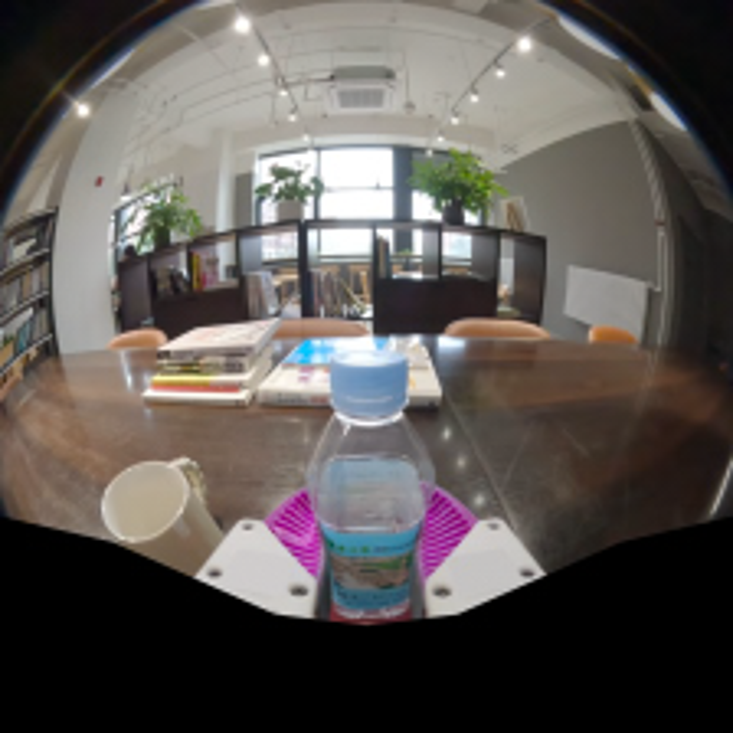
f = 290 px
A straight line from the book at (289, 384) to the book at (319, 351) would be 15.5 cm long.
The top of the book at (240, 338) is 8.4 cm above the tabletop.
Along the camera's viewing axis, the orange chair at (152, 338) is 83.4 cm out.
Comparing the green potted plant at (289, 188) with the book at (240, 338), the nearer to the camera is the book.
